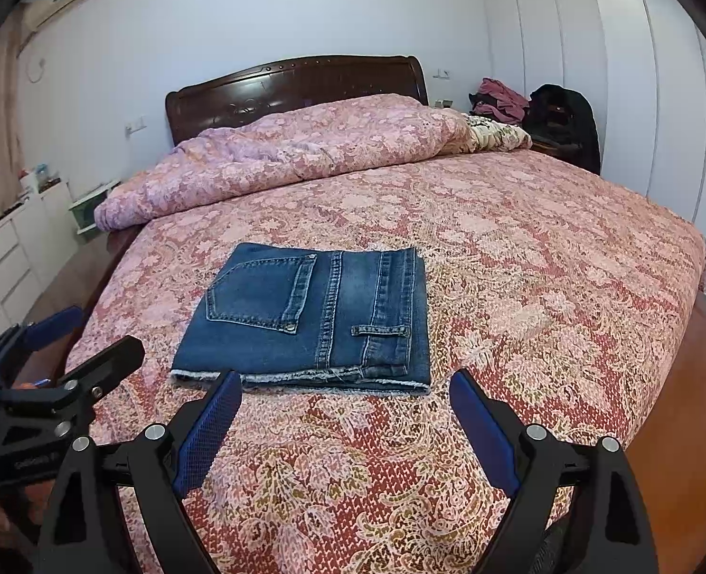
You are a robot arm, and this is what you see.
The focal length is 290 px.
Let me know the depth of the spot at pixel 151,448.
2.4 inches
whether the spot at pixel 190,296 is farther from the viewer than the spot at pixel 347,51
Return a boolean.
False
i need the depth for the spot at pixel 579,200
26.0 inches
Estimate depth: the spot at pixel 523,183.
30.4 inches
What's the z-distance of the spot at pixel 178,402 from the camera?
10.6 inches
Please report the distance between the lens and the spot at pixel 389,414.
9.7 inches
